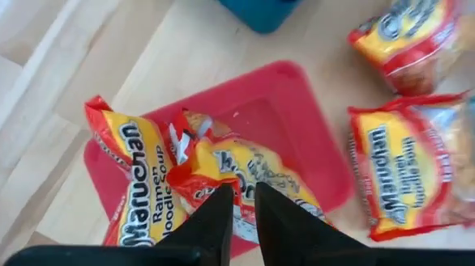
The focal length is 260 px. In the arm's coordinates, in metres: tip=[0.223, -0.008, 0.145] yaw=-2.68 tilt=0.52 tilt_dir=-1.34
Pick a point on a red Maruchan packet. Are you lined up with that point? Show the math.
Red Maruchan packet: pixel (412, 149)
Where the gripper would land: (208, 190)
Gap right in the image ≈ 0.185 m
Gap up in the image ≈ 0.037 m
Image right, in the arm's axes = (cos(yaw), sin(yaw)) = (cos(-2.68), sin(-2.68)) = (-0.895, -0.445)
Image up, in the arm's axes = (-sin(yaw), cos(yaw)) = (0.445, -0.895)
Move = gap right × image right + gap up × image up = 0.185 × (-0.895, -0.445) + 0.037 × (0.445, -0.895) = (-0.149, -0.115) m
Target = tip + move = (0.223, -0.008) + (-0.149, -0.115) = (0.074, -0.123) m
Distance to move = √((-0.149)² + (-0.115)²) = 0.188 m
Lined up (within 0.02 m)? 0.188 ≥ 0.02, so no
